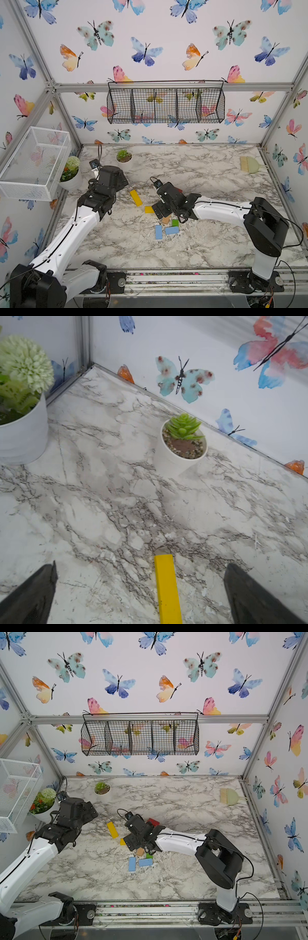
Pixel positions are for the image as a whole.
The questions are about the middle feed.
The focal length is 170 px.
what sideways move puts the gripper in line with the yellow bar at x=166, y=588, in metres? 0.047 right
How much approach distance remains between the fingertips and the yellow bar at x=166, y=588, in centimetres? 10.0
